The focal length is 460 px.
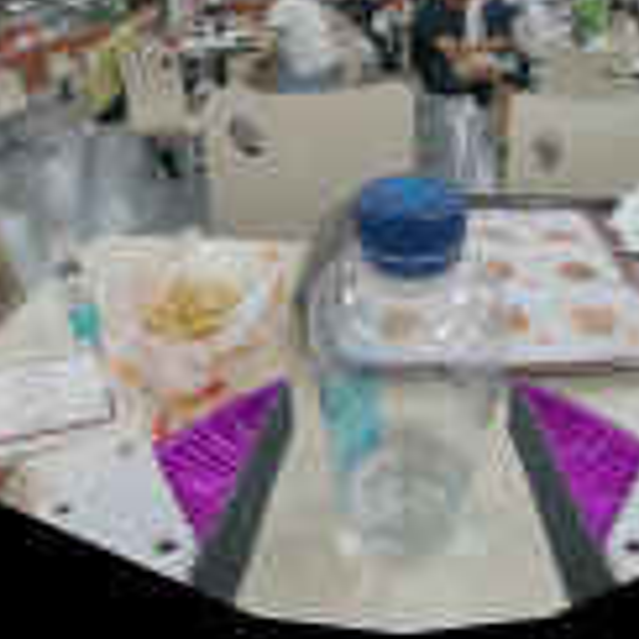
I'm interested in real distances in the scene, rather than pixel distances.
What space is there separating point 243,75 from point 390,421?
3022 mm

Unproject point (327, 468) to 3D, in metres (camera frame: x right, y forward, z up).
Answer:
(0.002, 0.285, -0.097)

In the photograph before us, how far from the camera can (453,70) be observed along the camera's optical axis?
2.095 m

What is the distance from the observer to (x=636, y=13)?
2926mm

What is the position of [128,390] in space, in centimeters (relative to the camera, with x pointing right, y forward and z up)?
(-14.9, 33.0, -6.0)

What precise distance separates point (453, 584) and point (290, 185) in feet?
2.015

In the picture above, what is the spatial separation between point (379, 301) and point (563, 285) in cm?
33.4

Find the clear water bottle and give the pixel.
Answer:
[405,390]

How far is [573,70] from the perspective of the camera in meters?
1.264

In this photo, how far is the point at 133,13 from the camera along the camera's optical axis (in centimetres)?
206.6

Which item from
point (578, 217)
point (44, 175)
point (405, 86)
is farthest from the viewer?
point (44, 175)

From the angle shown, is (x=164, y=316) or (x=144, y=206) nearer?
(x=164, y=316)

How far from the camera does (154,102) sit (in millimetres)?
1841

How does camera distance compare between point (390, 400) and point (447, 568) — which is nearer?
point (390, 400)

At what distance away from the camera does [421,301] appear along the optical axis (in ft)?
0.404

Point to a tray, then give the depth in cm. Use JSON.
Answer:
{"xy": [552, 285], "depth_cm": 38.8}

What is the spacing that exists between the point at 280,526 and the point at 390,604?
0.262ft

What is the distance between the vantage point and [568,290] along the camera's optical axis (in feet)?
1.246

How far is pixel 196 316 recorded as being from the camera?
34.7cm
